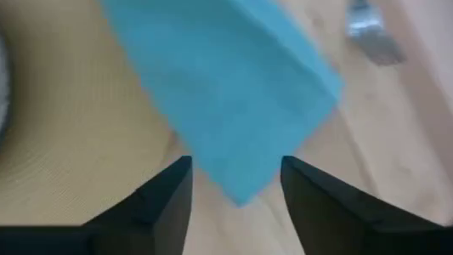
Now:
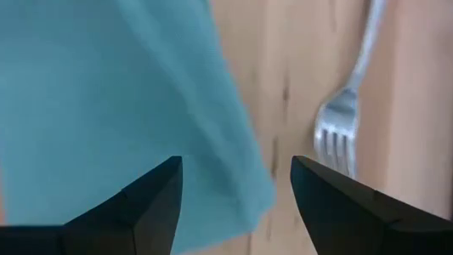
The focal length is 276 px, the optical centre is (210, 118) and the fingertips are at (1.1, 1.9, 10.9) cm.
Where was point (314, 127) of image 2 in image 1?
[347, 30]
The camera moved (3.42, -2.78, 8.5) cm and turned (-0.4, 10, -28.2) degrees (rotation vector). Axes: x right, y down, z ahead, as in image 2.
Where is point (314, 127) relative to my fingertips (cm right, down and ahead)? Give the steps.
Same point in image 1: (347, 30)
Lens distortion: small
Corrected for the turn = (347, 30) rotated by (0.4, -10, 28.2) degrees = (316, 93)
Disparity in y = 93 − 127 = -34 px
Pixels from centre = 93 − 118 = -25 px
Depth = (focal length × move down − pixels from centre × move ahead) ÷ disparity = (276 × (-2.78) − (-25) × 8.5) ÷ (-34) = (-767.28 − (-212.5)) ÷ (-34) = -554.78 ÷ (-34) = 16.3 cm
Right of the camera = (x − centre x) × depth ÷ focal length = (314 − 210) × 16.3 ÷ 276 = 6.1 cm
Down from the camera = (y − centre y) × depth ÷ focal length = (127 − 118) × 16.3 ÷ 276 = 0.5 cm
Offset = (right, down, depth) − fingertips = (6.1, 0.5, 16.3) − (1.1, 1.9, 10.9) = (5.0, -1.4, 5.4) cm
Would the fingertips close on that exact spot? no
